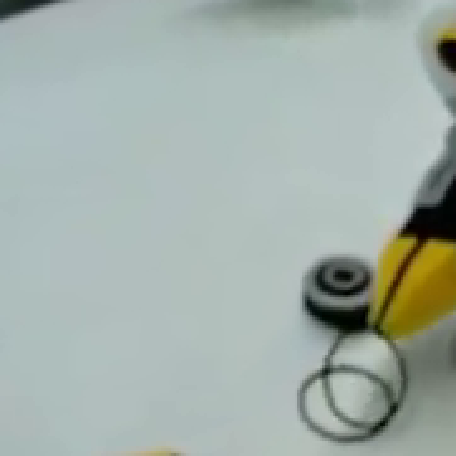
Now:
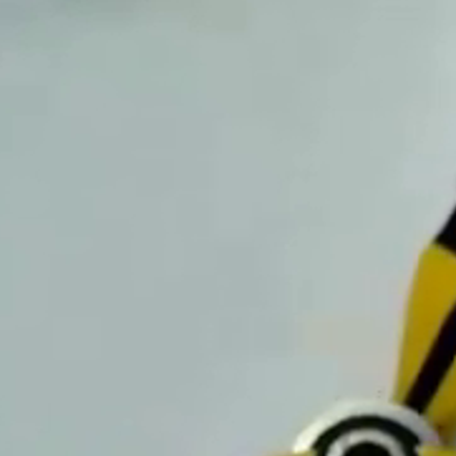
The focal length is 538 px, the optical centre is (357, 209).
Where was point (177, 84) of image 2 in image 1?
[273, 109]
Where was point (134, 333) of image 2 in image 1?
[240, 226]
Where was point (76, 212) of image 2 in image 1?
[206, 168]
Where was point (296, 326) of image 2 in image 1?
[328, 234]
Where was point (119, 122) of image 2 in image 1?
[233, 124]
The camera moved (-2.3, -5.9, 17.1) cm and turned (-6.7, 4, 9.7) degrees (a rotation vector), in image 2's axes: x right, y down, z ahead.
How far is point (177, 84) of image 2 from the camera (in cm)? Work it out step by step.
Same point in image 1: (273, 109)
Lens distortion: too large to triangulate
Estimated depth ≈ 32.5 cm
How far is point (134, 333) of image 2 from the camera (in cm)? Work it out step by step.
Same point in image 1: (240, 226)
Lens distortion: too large to triangulate
Estimated depth ≈ 17.7 cm
